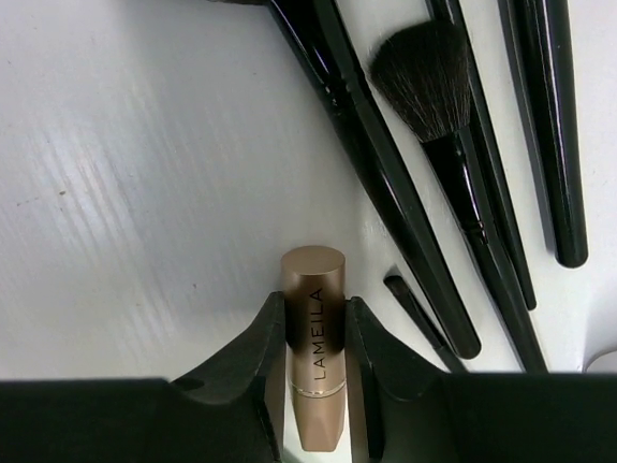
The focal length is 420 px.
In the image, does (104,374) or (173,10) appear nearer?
(173,10)

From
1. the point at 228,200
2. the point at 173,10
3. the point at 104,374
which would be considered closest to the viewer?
the point at 173,10

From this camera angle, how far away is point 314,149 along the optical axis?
130mm

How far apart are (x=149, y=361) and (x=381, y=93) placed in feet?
0.40

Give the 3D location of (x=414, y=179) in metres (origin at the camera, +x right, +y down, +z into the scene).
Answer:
(0.035, -0.017, 0.136)

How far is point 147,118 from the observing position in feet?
0.40

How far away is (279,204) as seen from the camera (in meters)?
0.14

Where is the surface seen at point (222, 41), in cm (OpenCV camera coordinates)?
(-2.3, -5.2, 11.6)

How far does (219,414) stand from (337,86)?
95 millimetres

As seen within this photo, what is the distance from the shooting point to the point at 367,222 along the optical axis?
141 millimetres

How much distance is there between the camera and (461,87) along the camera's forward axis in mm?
118

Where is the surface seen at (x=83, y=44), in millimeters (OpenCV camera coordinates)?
(-59, -49, 114)

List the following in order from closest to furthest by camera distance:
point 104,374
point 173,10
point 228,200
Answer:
point 173,10, point 228,200, point 104,374

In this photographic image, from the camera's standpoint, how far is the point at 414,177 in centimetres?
13.6

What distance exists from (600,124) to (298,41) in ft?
0.33

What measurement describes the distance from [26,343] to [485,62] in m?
0.17

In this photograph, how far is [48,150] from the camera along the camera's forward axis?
0.404 ft

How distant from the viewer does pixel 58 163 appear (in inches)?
4.91

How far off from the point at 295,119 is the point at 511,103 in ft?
0.22

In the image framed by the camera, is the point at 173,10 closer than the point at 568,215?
Yes

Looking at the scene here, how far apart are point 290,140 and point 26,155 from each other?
7.6 centimetres

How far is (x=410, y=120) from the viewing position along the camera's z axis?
12.3cm

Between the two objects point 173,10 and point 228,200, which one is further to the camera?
point 228,200
